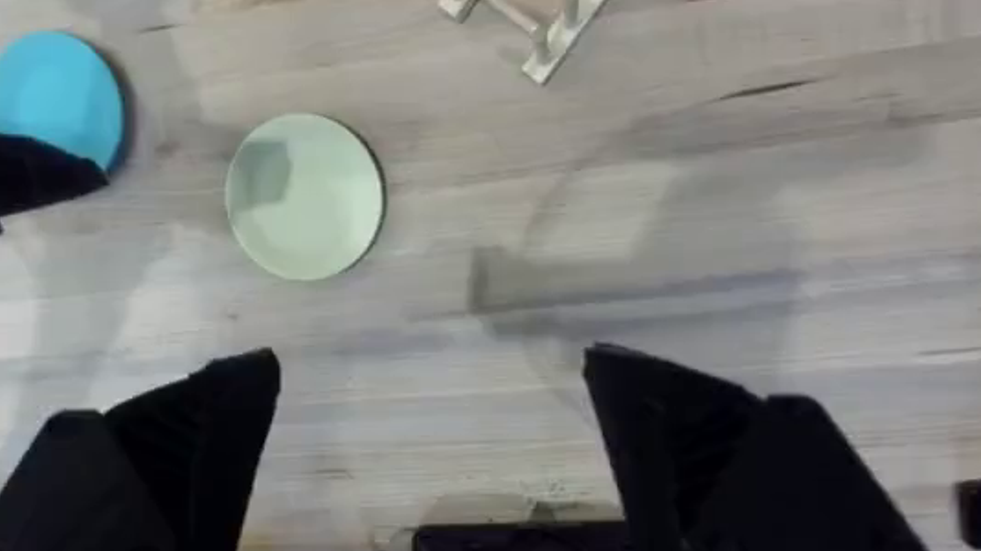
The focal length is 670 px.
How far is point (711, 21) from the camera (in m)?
0.405
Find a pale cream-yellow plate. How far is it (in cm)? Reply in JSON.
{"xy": [305, 193], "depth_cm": 47.2}
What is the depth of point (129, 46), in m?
0.481
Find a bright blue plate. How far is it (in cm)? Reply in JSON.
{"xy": [54, 94], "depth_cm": 49.4}
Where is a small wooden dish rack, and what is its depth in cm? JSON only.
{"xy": [539, 30], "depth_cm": 42.0}
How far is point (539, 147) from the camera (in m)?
0.437
